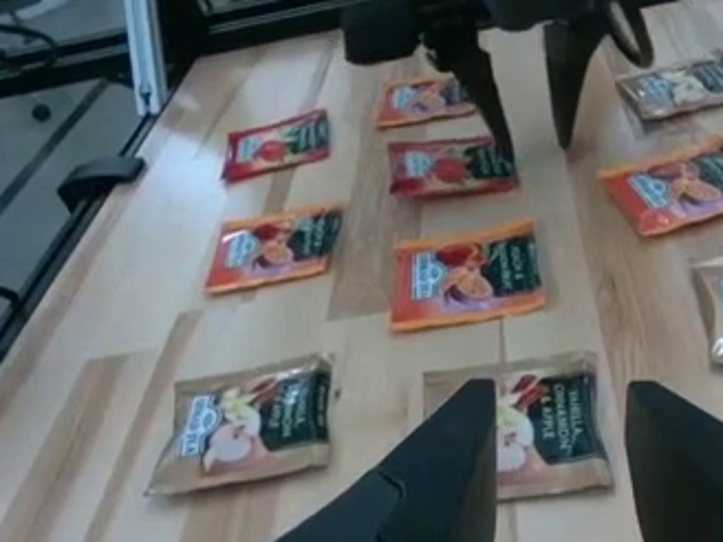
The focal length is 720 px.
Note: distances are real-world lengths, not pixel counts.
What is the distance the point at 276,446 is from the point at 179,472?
0.041 meters

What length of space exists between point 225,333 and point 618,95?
0.943 feet

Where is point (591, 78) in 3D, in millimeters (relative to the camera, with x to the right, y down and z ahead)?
(160, -135, 481)

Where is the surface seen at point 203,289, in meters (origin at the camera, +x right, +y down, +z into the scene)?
(-0.085, 0.011, 0.420)

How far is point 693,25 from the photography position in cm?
50.1

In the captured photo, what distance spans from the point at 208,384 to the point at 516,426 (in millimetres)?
152

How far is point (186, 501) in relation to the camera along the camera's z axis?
1.011 feet

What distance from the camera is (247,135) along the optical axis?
1.817 ft

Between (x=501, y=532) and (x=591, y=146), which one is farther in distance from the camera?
(x=591, y=146)

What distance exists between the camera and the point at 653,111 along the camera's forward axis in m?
0.422

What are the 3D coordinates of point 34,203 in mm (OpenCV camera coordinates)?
(-1084, -226, 2656)

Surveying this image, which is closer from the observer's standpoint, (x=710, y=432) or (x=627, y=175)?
(x=710, y=432)

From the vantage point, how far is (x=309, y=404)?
322 millimetres

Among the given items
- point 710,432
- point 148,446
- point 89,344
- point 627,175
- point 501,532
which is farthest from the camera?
point 89,344

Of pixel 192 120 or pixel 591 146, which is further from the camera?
pixel 192 120

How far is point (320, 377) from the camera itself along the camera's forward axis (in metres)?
0.336

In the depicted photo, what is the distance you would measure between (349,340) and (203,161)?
248mm

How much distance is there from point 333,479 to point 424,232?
160mm

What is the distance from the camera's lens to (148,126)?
0.625m

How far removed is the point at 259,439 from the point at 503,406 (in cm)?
10.5

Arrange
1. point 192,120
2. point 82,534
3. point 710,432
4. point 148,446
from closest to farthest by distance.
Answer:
point 710,432
point 82,534
point 148,446
point 192,120

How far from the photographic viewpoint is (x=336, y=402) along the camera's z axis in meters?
0.324

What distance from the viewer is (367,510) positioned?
6.7 centimetres
